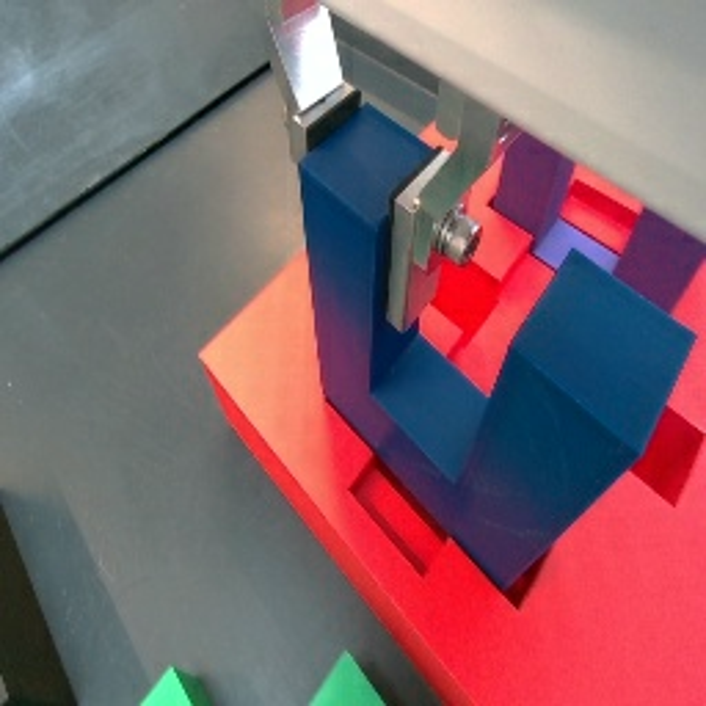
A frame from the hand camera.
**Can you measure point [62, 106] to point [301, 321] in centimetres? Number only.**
28.8

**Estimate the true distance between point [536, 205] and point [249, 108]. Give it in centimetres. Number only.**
28.8

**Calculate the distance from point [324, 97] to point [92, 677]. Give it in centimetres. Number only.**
22.4

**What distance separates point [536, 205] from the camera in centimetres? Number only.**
23.4

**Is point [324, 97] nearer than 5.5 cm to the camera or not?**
nope

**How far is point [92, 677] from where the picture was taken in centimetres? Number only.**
20.6

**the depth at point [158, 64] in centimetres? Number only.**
39.0

